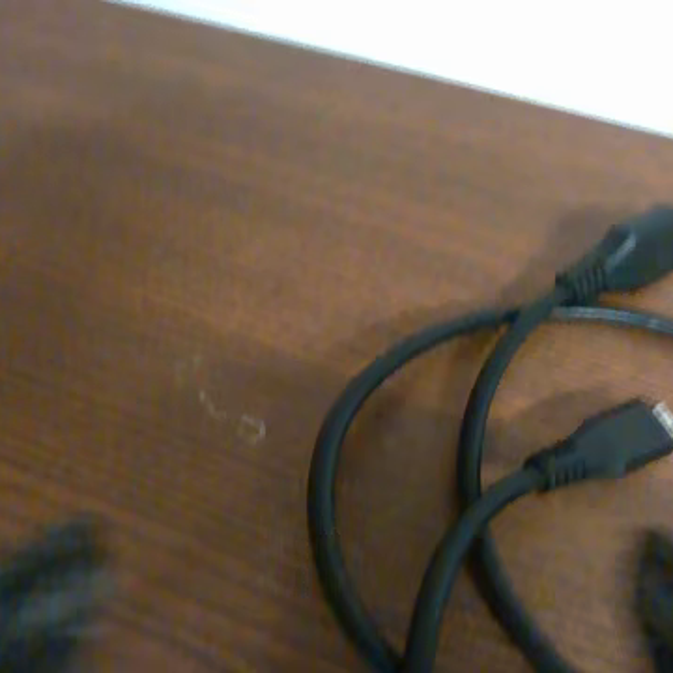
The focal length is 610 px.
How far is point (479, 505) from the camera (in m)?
0.148
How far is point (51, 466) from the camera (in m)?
0.155
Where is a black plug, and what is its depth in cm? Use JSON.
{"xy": [627, 436], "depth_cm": 16.2}
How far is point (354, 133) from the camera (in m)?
0.242
